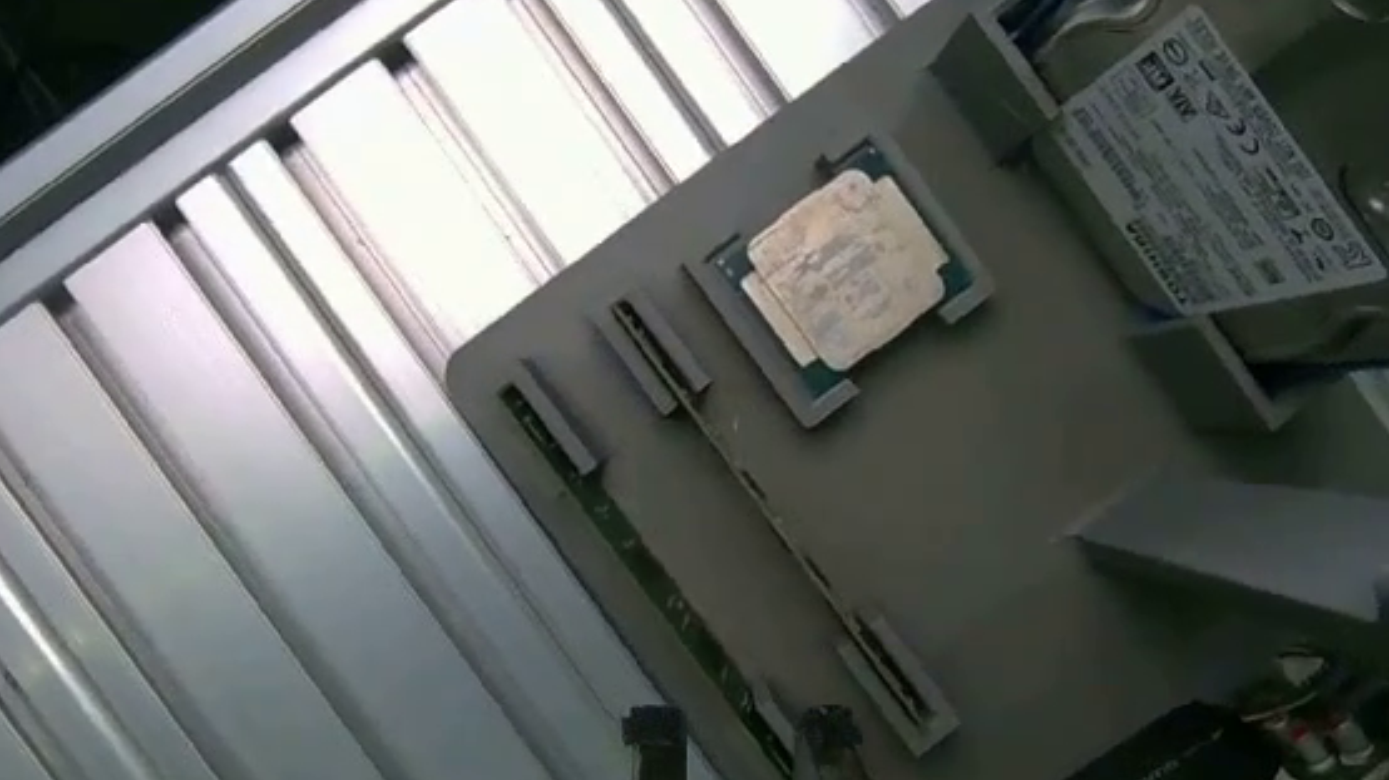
The hard drive located at <1259, 58> is the destination. Which way should the grey holder located at <979, 66> be pushed: left or right?

right

hey, in this photo is the processor chip located at <851, 262> on the left or right side of the hard drive located at <1259, 58>?

left

So to get the hard drive located at <1259, 58> to the processor chip located at <851, 262>, are we moving it closer to the camera or farther from the camera?

farther

Given a 2.7 cm finger opening, is the processor chip located at <851, 262> too wide? Answer yes or no.

Yes

In image coordinates, must the grey holder located at <979, 66> move up or down to reach the processor chip located at <851, 262>?

down

In the image, does the hard drive located at <1259, 58> appear up or down from the processor chip located at <851, 262>?

up

